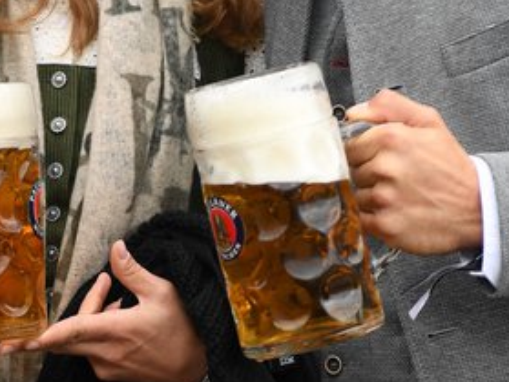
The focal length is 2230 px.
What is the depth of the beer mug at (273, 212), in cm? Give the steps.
Edge pixels: (251, 76), (316, 352)
Actual size ~ 25.9 cm
Size in the image = sqrt((316 - 251)**2 + (352 - 76)**2) = 284 px
Depth = focal length * actual size / size in the image = 2230 * 25.9 / 284 = 203.4 cm
